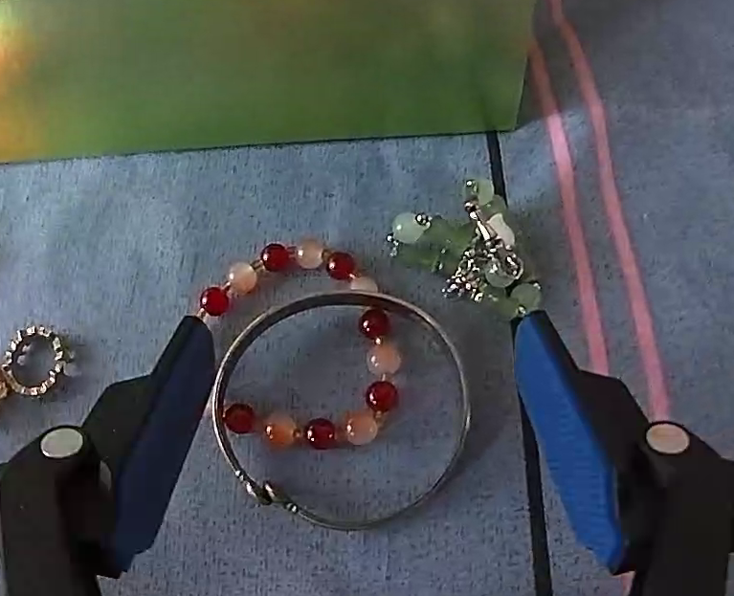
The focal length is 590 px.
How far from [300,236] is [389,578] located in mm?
96

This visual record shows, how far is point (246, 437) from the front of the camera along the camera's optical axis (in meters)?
0.144

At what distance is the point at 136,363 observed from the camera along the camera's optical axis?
0.155 meters

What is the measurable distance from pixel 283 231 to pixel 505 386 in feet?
0.248

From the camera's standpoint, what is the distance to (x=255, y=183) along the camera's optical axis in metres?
0.176

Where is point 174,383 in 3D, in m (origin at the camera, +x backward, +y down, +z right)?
(-0.096, 0.015, -0.032)

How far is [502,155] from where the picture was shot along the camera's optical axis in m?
0.171

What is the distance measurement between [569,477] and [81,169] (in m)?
0.179

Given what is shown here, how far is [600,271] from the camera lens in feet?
0.506

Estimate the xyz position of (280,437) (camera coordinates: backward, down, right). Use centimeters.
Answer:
(-14.2, 3.5, -2.1)

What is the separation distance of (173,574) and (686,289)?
0.153 m

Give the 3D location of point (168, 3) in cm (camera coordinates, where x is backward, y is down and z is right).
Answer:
(-12.6, -7.1, -5.0)

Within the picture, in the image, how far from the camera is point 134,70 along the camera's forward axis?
0.483 feet

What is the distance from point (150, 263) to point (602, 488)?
139mm

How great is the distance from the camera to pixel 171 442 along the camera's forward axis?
0.300 feet

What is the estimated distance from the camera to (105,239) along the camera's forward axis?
173 mm

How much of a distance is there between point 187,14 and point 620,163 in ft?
0.433

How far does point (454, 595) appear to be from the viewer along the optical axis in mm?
123

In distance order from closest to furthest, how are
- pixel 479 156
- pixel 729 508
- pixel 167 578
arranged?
pixel 729 508, pixel 167 578, pixel 479 156

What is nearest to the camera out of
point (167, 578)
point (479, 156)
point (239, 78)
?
point (167, 578)

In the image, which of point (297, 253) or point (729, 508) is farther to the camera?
point (297, 253)

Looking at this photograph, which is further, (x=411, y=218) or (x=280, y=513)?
(x=411, y=218)

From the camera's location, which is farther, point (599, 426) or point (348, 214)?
point (348, 214)
